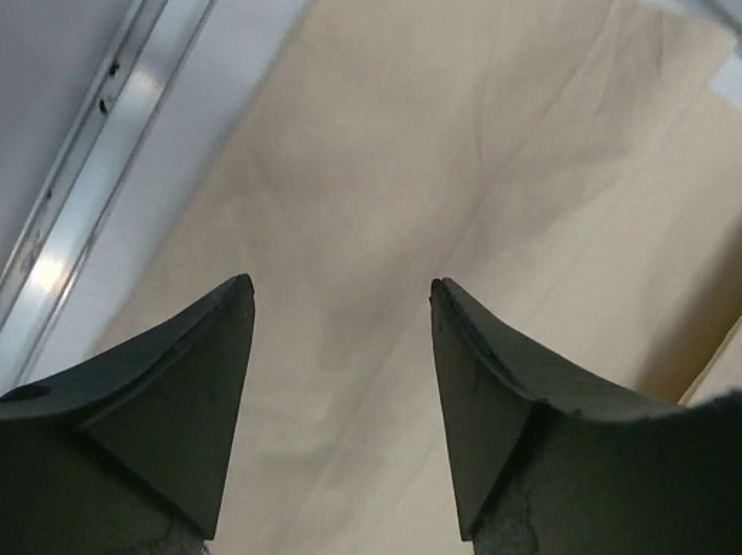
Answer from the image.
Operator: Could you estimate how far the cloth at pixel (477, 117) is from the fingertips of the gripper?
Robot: 6.6 in.
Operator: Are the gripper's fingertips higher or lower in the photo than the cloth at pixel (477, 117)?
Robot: Lower.
